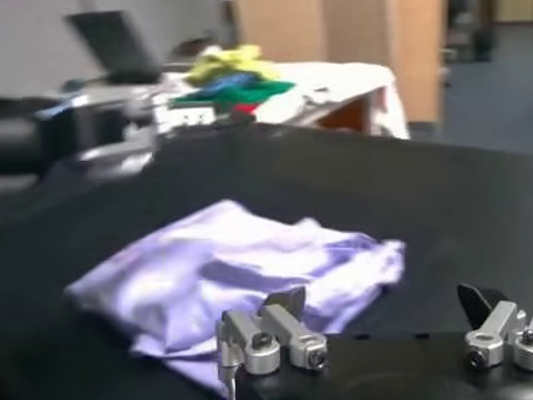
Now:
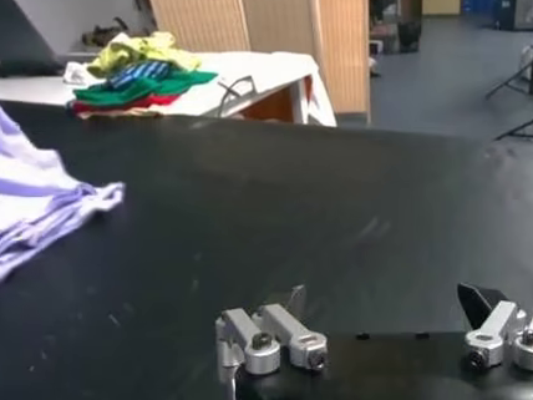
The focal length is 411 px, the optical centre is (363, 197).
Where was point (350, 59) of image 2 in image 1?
[423, 68]
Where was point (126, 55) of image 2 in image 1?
[216, 67]
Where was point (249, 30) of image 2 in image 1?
[325, 41]
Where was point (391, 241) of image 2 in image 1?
[465, 261]
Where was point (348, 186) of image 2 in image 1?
[421, 201]
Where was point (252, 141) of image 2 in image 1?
[327, 151]
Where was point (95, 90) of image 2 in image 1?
[188, 98]
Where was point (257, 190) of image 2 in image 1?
[331, 200]
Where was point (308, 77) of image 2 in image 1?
[383, 88]
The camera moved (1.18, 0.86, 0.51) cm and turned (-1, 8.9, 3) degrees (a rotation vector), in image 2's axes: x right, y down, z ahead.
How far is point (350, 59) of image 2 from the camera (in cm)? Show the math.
In image 1: (423, 68)
Lens distortion: small
Corrected for the turn = (423, 68) rotated by (1, -8.9, -3) degrees = (352, 60)
Disparity in x = 352 − 350 = 2 px, too small to triangulate
Depth by eye ≈ 267.5 cm
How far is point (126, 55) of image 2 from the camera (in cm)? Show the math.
In image 1: (216, 67)
Lens distortion: small
Corrected for the turn = (216, 67) rotated by (1, -8.9, -3) degrees = (130, 59)
Disparity in x = 130 − 126 = 4 px, too small to triangulate
Depth by eye ≈ 91.3 cm
